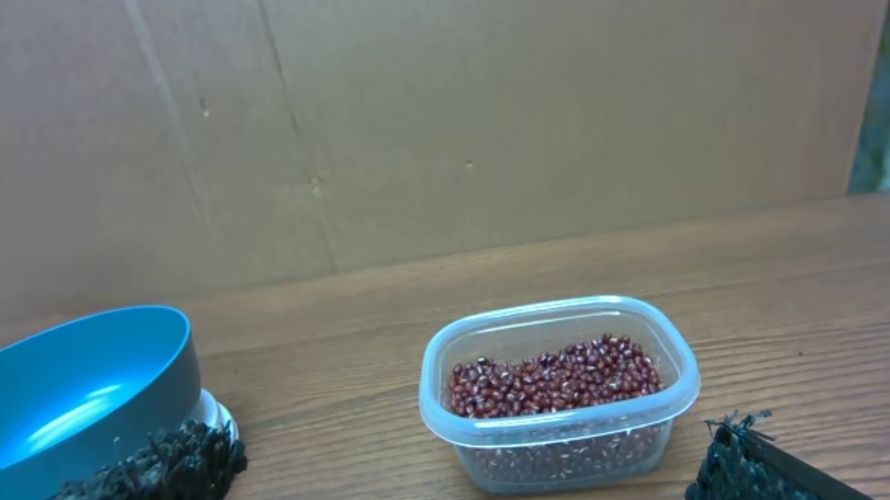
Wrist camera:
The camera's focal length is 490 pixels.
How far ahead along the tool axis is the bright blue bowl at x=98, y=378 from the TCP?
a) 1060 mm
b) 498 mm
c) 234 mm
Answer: c
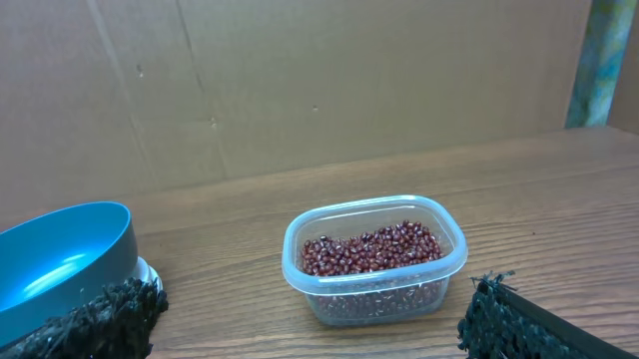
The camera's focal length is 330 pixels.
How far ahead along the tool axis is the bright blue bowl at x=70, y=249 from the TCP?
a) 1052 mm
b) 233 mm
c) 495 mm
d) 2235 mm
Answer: b
